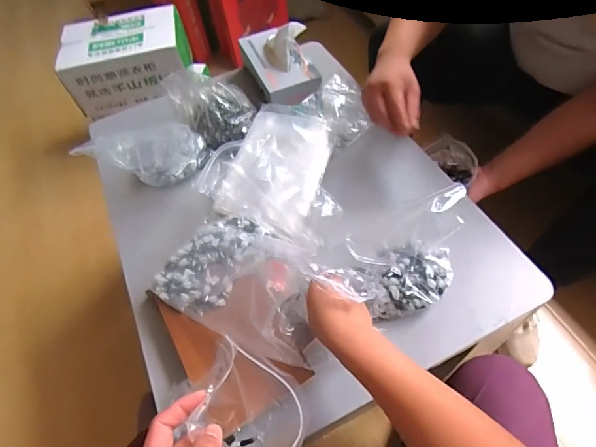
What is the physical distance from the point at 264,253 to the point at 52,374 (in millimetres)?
766

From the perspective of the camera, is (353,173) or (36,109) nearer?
(353,173)

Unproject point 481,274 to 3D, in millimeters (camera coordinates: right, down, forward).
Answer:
(289, 80, 612)

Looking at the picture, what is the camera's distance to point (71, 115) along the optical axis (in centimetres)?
179.0

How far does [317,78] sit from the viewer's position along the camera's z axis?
81.4 centimetres

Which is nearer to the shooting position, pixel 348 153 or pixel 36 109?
pixel 348 153

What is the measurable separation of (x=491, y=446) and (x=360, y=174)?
492mm

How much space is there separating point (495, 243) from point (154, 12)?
125.2 cm

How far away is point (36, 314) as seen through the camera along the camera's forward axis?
111.5cm

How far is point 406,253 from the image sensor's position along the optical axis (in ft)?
1.919

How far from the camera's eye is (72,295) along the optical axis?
1141mm

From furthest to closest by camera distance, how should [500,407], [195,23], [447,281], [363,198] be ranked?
[195,23] → [363,198] → [447,281] → [500,407]

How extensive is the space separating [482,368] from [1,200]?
5.224 ft

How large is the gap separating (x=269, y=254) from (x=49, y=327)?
818 millimetres

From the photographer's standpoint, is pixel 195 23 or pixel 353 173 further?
pixel 195 23

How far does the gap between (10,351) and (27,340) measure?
0.047m

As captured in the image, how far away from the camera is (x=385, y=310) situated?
56.1 cm

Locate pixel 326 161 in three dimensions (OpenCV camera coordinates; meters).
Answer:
(0.052, -0.113, 0.712)

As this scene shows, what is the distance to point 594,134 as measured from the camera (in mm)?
687

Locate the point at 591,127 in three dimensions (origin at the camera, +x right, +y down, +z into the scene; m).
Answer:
(0.516, -0.169, 0.686)

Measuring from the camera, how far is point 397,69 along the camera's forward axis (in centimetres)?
64.7

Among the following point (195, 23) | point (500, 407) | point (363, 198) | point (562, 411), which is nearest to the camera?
point (500, 407)

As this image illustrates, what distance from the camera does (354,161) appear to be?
2.459 ft
